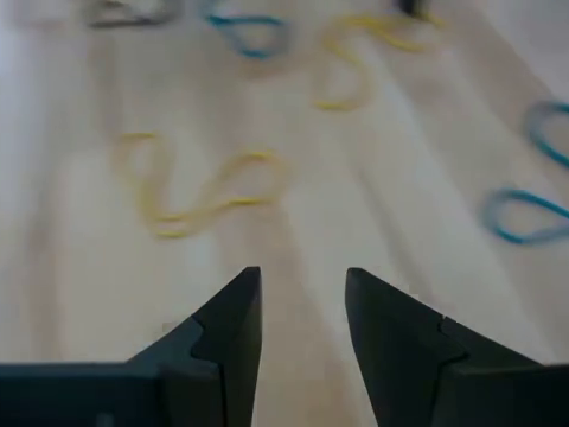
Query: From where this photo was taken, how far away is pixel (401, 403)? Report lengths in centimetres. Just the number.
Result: 7
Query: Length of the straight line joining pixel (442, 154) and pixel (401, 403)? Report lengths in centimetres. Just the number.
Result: 17
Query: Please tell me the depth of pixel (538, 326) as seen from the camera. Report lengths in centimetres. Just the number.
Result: 18
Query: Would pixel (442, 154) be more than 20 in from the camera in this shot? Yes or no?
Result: No
